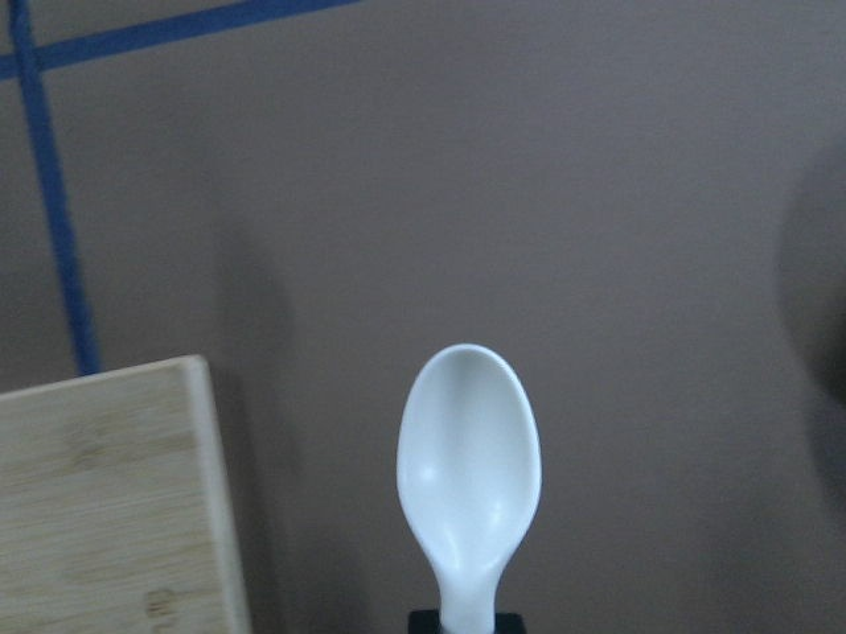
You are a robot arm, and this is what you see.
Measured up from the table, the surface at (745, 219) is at 0 in.
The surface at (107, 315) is 0 in above the table.
